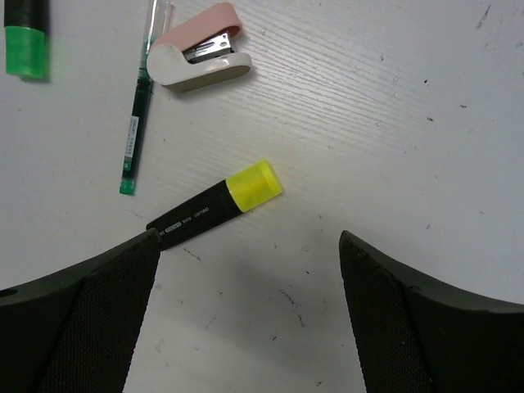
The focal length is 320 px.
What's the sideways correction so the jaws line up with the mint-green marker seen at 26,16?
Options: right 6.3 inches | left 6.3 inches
left 6.3 inches
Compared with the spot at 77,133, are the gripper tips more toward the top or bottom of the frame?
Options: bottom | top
bottom
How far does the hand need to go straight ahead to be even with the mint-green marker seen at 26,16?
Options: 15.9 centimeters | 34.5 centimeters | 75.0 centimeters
15.9 centimeters
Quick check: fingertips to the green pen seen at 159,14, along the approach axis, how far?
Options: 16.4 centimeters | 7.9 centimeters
16.4 centimeters
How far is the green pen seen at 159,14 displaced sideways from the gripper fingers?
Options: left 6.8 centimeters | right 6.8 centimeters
left 6.8 centimeters
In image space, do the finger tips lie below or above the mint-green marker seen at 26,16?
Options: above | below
below
